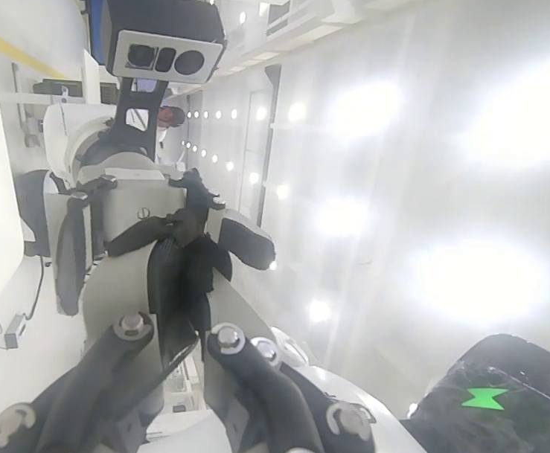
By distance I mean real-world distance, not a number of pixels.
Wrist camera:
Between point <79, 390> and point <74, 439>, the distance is 0.01 meters.
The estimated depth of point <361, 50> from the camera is 5.71 meters.
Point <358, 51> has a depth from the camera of 5.75 meters.
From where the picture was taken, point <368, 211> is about 5.54 meters away.
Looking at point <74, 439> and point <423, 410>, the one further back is point <423, 410>.
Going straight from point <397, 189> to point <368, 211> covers 0.51 meters.
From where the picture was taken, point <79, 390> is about 0.07 meters away.
